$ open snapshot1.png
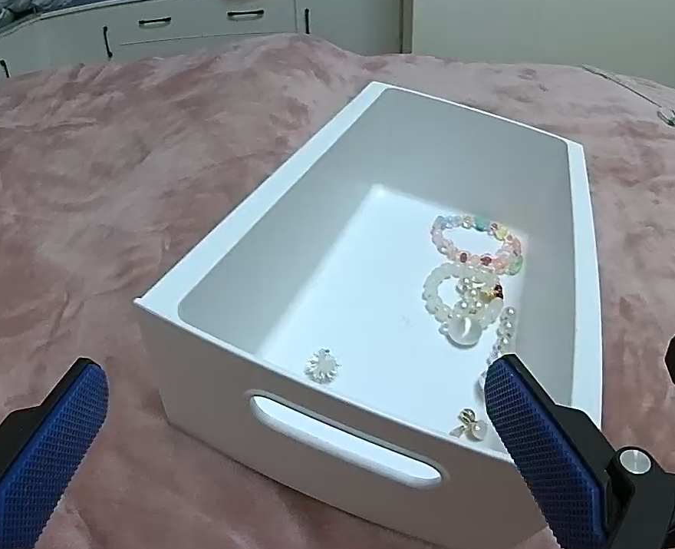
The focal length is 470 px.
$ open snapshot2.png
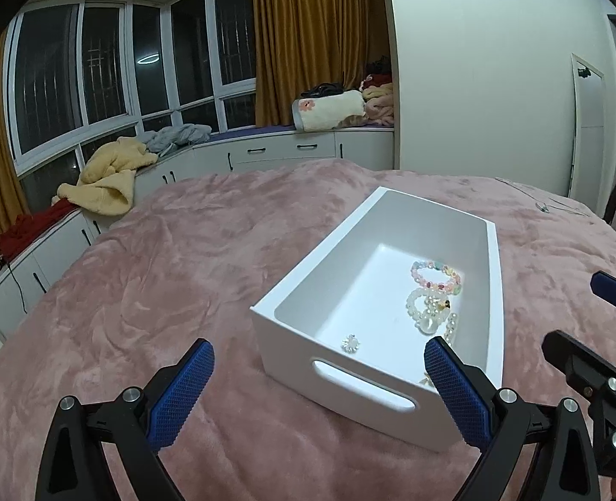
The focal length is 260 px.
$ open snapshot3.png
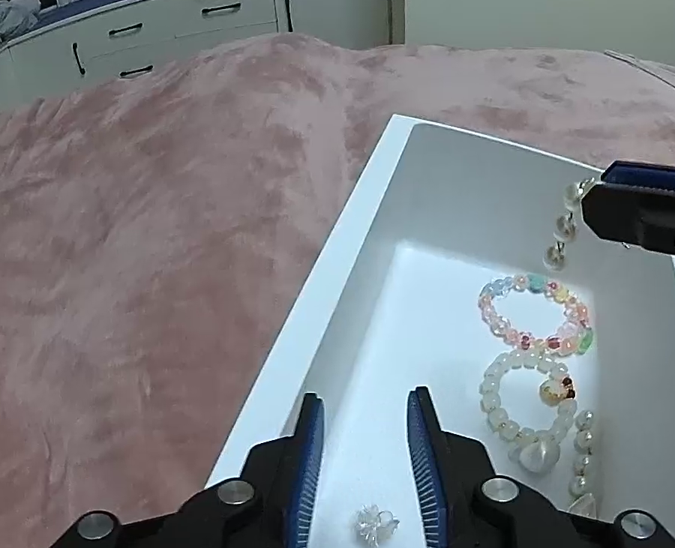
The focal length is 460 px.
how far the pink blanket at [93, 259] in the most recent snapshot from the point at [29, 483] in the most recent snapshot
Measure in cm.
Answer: 18.0
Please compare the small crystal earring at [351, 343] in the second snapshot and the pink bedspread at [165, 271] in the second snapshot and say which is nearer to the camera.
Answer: small crystal earring
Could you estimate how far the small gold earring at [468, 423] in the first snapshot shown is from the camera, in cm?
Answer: 26.2
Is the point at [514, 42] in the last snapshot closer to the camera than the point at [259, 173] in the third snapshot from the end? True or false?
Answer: false
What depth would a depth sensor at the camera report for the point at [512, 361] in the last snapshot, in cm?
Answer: 26.4
